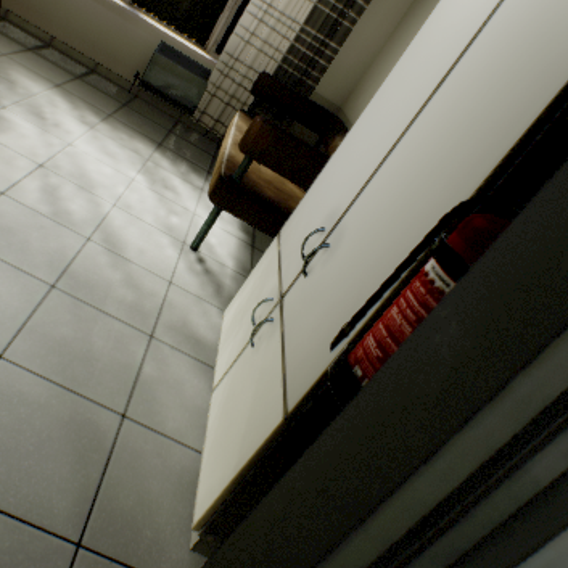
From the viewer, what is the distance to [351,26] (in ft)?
15.6

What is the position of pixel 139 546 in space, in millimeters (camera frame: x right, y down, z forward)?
(-451, 786, 1641)

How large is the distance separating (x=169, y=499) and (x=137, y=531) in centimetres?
17

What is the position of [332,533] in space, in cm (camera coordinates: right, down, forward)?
(6, 33, 76)

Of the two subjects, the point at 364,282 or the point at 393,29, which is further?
the point at 393,29

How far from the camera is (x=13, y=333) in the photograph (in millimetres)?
1926

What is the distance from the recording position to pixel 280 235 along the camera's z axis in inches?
95.1

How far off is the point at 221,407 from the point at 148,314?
0.75m

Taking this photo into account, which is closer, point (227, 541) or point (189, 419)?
point (227, 541)

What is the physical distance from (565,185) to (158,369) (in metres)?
1.90

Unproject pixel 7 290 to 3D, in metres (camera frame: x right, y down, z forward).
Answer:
(-1.16, 0.02, 2.06)

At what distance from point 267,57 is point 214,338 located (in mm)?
3296

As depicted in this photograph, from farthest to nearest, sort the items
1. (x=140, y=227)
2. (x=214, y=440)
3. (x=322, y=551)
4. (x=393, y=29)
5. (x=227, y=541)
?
(x=393, y=29) > (x=140, y=227) > (x=214, y=440) > (x=227, y=541) > (x=322, y=551)

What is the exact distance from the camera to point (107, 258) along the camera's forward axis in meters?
2.65

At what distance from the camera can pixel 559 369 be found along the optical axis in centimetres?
60

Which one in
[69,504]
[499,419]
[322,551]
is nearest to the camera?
[499,419]

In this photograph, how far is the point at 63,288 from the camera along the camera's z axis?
227cm

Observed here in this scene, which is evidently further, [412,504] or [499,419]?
[412,504]

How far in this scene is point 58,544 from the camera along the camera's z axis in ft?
4.91

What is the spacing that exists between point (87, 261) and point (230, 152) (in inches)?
53.4

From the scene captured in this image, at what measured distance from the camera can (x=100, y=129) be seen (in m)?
3.90

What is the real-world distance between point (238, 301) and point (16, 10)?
170 inches

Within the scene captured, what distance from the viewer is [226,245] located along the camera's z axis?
3.59m
